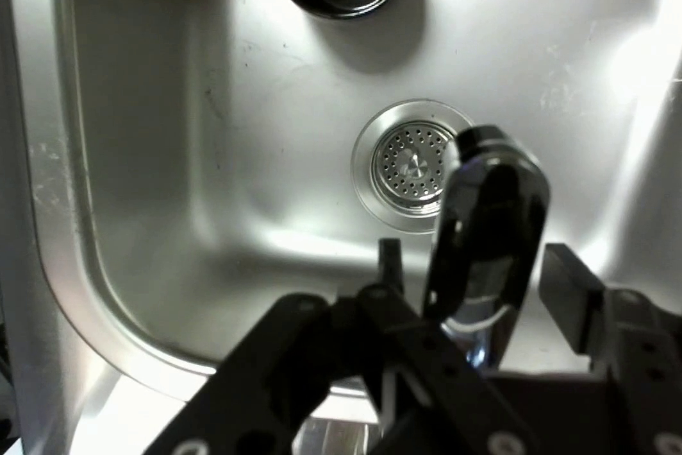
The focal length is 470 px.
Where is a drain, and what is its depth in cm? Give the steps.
Location: (398, 158)
Edge pixels: (382, 219), (426, 99)
Apparent span = √((426 − 382)² + (219 − 99)²) = 128 px
Physical span ≈ 11.6 cm
Distance = focal length × physical span ÷ apparent span = 470 × 11.6 ÷ 128 = 42.6 cm
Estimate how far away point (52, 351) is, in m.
0.319
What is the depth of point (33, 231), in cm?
27.9
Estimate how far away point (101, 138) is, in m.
0.283
